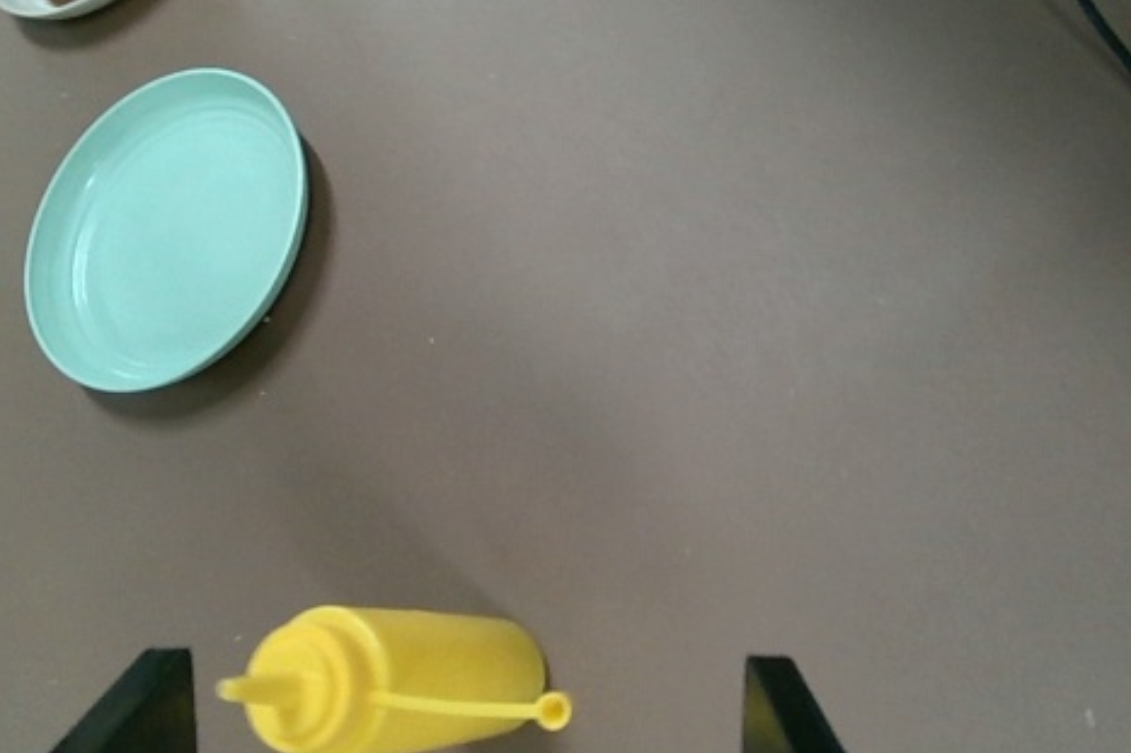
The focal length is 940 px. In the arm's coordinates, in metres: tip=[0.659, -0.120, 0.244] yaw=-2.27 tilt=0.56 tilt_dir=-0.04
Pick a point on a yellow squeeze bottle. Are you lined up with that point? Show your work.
Yellow squeeze bottle: pixel (347, 686)
Going straight down, the gripper lands at: (725, 651)
Error right in the picture ≈ -0.084 m
Error up in the picture ≈ -0.005 m
Picture right, in the arm's axes = (cos(yaw), sin(yaw)) = (cos(-2.27), sin(-2.27)) = (-0.644, -0.765)
Picture up, in the arm's axes = (-sin(yaw), cos(yaw)) = (0.765, -0.644)
Move = error right * picture right + error up * picture up = -0.084 * (-0.644, -0.765) + (-0.005) * (0.765, -0.644) = (0.050, 0.067) m
Goal = tip + move = (0.659, -0.120) + (0.050, 0.067) = (0.709, -0.053) m
Distance to move = sqrt(0.050^2 + 0.067^2) = 0.084 m
Lined up (within 0.02 m)? 0.084 >= 0.02, so no
